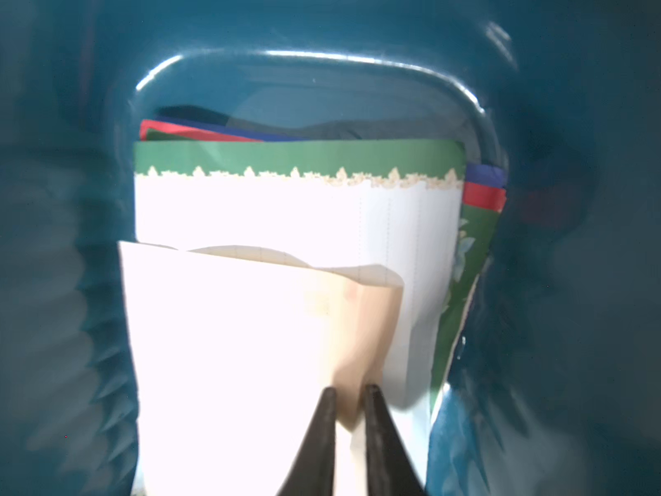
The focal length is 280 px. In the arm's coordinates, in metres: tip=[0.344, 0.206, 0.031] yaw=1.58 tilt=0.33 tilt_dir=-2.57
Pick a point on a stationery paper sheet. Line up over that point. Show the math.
Stationery paper sheet: pixel (337, 203)
Going straight down, the gripper lands at: (355, 402)
Offset right in the picture ≈ -0.005 m
Offset up in the picture ≈ 0.063 m
Picture right, in the arm's axes = (cos(yaw), sin(yaw)) = (cos(1.58), sin(1.58)) = (-0.009, 1.000)
Picture up, in the arm's axes = (-sin(yaw), cos(yaw)) = (-1.000, -0.009)
Move = offset right × picture right + offset up × picture up = -0.005 × (-0.009, 1.000) + 0.063 × (-1.000, -0.009) = (-0.063, -0.006) m
Target = tip + move = (0.344, 0.206) + (-0.063, -0.006) = (0.281, 0.200) m
Length of the move = √((-0.063)² + (-0.006)²) = 0.063 m
Lined up to begin with (within 0.02 m)? 0.063 ≥ 0.02, so no
